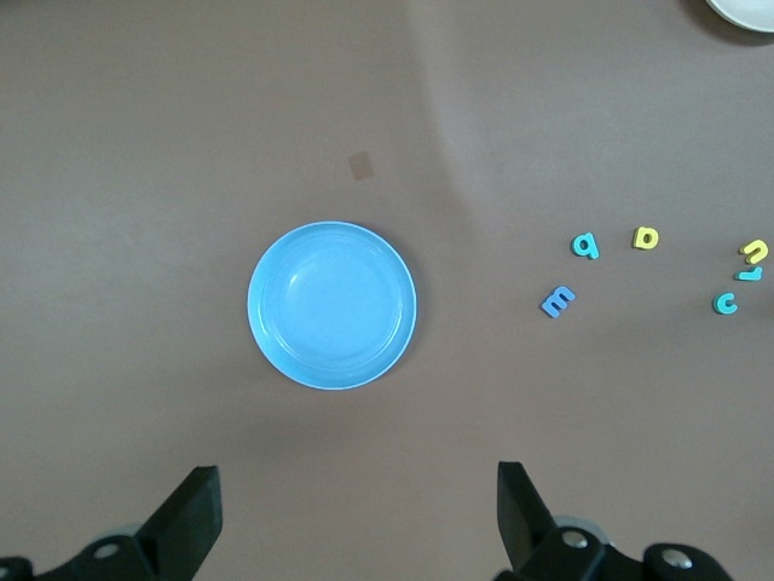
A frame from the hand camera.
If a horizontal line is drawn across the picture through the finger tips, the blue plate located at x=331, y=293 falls above it.
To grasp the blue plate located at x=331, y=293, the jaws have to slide left.
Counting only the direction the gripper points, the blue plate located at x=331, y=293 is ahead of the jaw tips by 40.4 centimeters.
